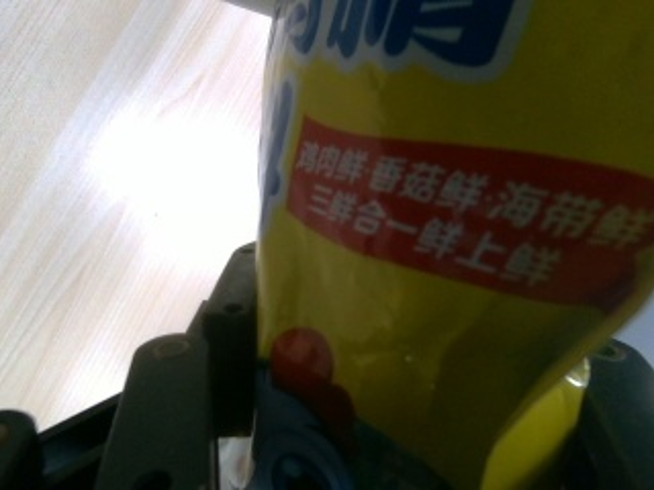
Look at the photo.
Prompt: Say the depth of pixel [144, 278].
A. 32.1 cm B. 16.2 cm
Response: A

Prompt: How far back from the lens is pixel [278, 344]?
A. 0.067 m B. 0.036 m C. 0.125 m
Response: A

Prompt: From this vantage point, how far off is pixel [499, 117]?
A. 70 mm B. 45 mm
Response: B

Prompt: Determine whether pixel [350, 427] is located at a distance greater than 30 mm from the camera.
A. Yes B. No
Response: A

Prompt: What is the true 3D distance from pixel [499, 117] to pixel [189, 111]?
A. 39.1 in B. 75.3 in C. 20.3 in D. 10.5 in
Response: D

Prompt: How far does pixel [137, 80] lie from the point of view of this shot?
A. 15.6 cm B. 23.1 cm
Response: B

